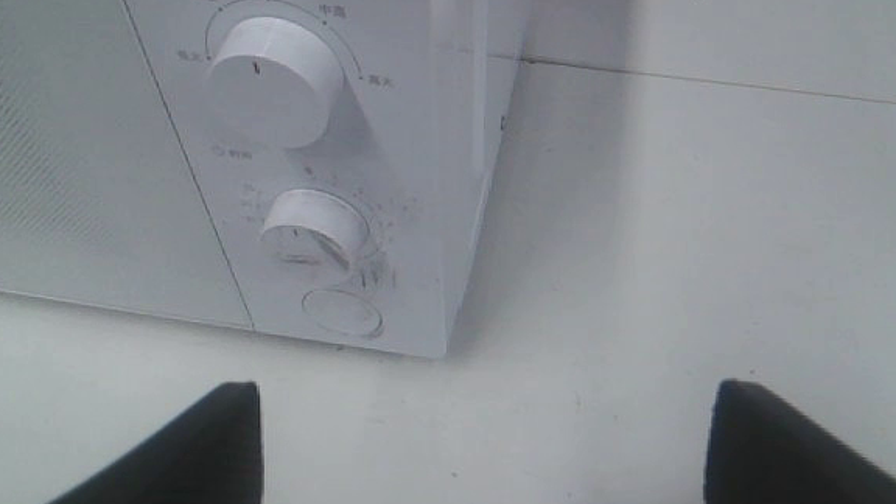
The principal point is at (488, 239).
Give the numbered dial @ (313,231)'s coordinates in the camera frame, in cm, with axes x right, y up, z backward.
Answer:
(-6.2, 0.2, -27.6)
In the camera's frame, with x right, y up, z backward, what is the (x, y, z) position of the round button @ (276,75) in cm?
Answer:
(-6.1, 4.6, -22.3)
